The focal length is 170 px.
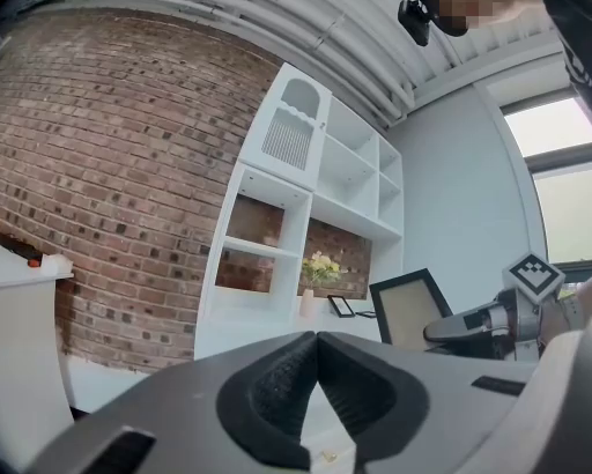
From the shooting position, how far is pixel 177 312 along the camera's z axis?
63.3 centimetres

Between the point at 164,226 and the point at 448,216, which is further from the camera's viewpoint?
the point at 448,216

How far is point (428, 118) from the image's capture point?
47.09 inches

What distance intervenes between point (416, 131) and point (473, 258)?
4.203 ft

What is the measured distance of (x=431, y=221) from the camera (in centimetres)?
103.8

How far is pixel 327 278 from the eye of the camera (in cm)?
76.0

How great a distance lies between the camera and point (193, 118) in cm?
72.9

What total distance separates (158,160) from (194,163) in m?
0.165

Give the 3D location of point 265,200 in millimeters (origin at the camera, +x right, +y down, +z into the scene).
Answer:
(-138, -163, 770)

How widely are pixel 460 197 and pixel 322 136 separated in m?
1.033

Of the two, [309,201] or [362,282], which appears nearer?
[309,201]

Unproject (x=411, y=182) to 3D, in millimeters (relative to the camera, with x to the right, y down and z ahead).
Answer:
(961, -475, 1257)

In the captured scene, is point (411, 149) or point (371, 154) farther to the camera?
point (411, 149)

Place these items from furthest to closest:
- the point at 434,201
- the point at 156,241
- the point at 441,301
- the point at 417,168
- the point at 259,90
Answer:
the point at 417,168, the point at 434,201, the point at 259,90, the point at 156,241, the point at 441,301

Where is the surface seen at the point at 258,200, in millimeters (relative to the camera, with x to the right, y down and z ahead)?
(-187, -180, 853)

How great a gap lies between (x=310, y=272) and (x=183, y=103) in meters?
1.078

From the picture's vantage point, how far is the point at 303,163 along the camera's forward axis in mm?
635

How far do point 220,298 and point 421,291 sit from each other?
67.2 centimetres

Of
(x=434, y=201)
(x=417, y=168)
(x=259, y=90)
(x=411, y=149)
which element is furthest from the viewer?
(x=411, y=149)

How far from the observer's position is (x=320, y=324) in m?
0.638

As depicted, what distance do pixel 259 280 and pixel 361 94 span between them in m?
1.662

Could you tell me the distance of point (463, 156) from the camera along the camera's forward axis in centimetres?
89.0

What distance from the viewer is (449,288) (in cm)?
82.6
